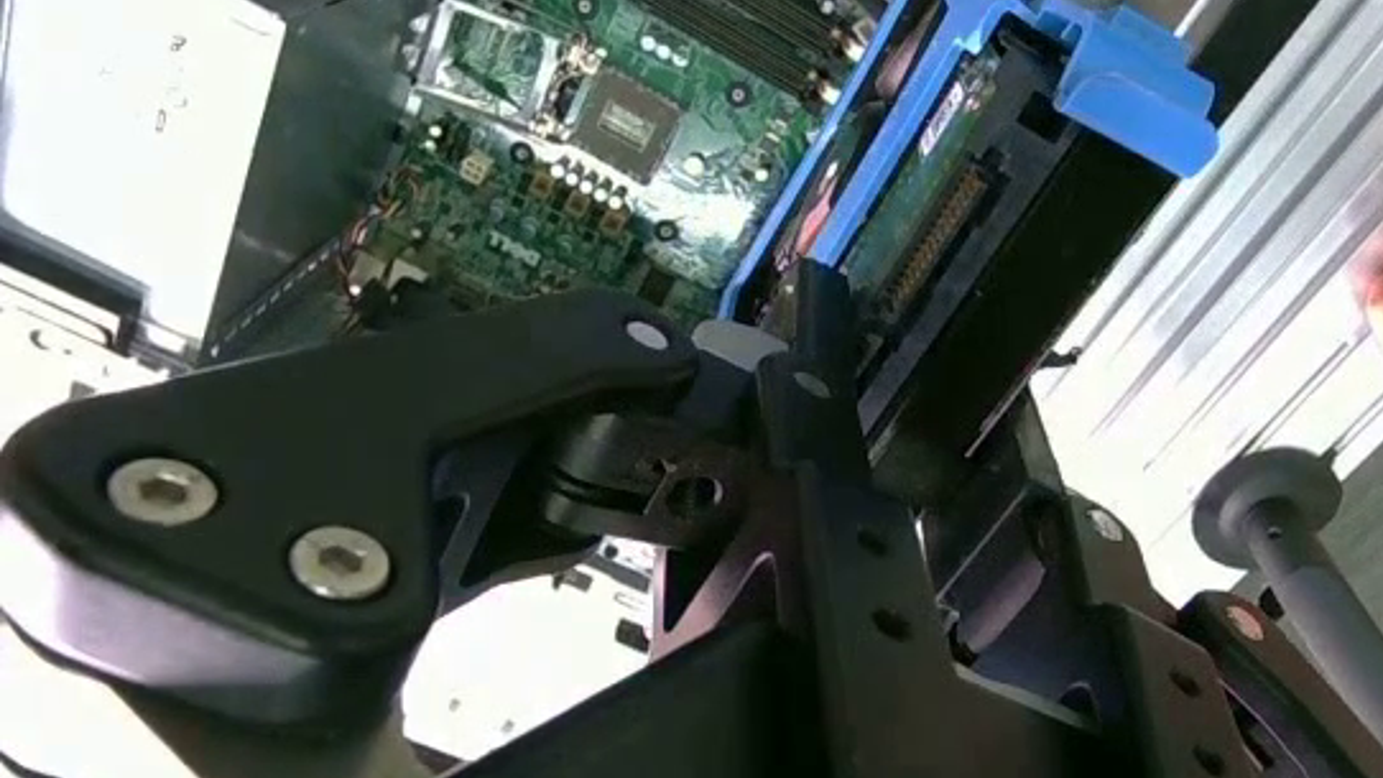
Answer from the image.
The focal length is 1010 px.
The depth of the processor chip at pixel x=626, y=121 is 45.7cm.
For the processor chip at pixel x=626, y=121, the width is 4.2cm.
